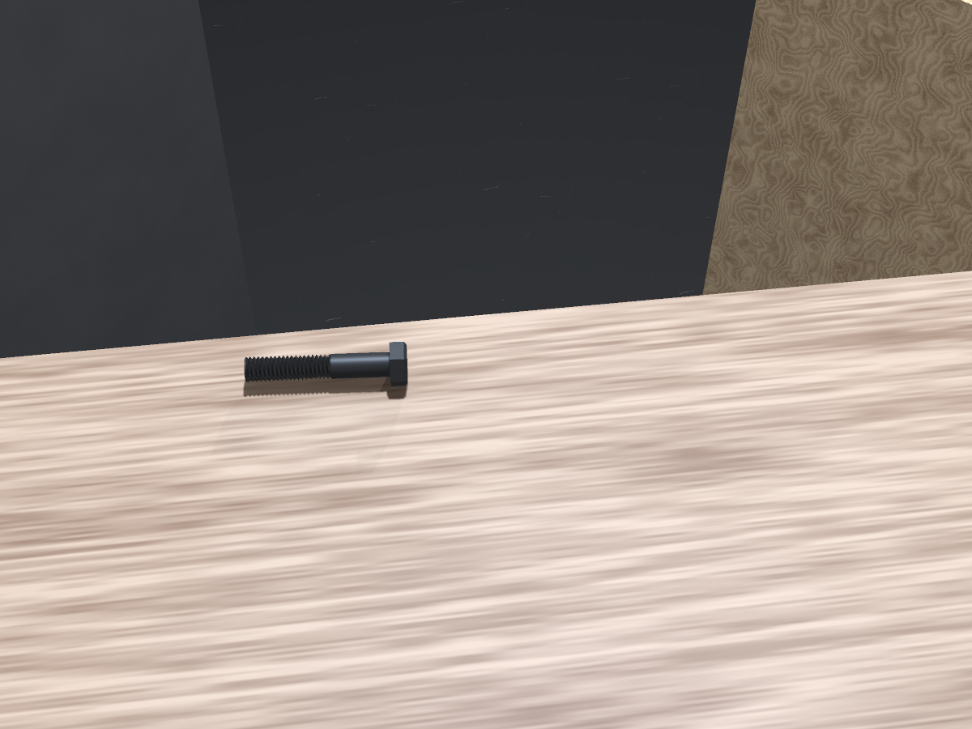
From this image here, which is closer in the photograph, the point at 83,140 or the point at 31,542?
the point at 31,542

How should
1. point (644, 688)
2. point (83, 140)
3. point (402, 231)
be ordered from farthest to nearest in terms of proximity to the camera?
point (402, 231) > point (83, 140) > point (644, 688)

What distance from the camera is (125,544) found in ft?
0.783

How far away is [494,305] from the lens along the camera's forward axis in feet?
6.998

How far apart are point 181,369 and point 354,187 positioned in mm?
2080

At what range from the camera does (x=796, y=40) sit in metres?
0.818

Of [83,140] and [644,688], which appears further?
[83,140]

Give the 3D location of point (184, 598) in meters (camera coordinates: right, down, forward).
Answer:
(-0.051, 0.040, 0.232)

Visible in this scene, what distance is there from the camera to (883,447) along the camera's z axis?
0.255m

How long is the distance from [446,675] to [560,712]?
20mm

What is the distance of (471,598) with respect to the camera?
0.232 meters

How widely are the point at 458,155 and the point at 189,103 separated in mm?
1486

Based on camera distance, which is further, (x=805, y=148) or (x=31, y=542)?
(x=805, y=148)

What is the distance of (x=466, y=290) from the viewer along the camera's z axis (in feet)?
7.071

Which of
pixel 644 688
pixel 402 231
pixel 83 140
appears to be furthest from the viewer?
pixel 402 231

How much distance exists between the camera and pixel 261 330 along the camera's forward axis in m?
2.093

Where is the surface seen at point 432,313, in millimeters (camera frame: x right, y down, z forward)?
(-84, -80, 2121)

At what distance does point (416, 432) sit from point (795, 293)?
86mm

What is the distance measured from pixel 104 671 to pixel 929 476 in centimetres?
15.0

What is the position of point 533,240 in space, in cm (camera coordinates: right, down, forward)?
(7.8, -20.3, 223.2)

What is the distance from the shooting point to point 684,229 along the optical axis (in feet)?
7.394

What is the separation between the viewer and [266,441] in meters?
0.254
